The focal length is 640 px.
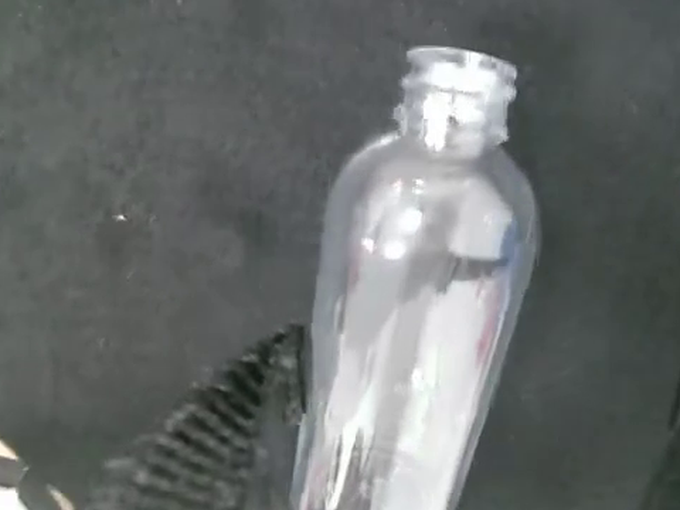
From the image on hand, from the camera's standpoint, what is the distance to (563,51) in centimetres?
13.7

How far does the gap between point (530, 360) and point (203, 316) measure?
0.09m

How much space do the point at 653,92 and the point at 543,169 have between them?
2.8 centimetres

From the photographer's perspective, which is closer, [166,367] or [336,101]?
[336,101]

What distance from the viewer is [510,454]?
0.19 meters

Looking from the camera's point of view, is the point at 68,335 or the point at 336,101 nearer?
the point at 336,101

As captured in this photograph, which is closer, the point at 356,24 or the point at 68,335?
the point at 356,24

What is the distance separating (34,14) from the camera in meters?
0.14

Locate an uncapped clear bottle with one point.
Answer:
[414, 353]

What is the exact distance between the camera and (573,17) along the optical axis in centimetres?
13.4

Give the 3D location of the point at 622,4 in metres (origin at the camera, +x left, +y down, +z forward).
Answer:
(-0.059, -0.052, 0.132)

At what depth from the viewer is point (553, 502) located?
0.628ft

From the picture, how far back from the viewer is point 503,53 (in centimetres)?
13.8

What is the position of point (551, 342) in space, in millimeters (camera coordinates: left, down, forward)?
(-57, 23, 169)

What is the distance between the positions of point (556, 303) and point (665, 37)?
0.07 m

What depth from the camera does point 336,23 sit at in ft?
0.45

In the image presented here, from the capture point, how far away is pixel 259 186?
0.512ft

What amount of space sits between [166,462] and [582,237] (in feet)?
0.36
